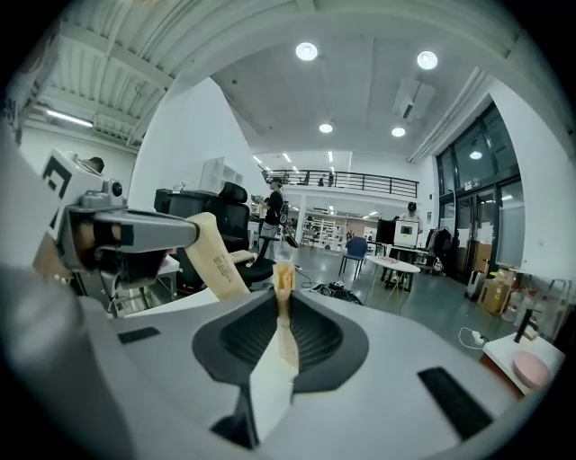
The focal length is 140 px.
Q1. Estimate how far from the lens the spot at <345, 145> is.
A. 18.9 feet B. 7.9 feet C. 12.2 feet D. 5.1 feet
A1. A

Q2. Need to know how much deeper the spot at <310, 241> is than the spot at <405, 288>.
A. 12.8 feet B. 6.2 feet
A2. A

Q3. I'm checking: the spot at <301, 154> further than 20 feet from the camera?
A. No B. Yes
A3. B

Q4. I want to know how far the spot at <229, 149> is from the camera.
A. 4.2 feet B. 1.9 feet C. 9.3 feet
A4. C

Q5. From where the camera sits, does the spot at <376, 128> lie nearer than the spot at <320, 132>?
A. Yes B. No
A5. A

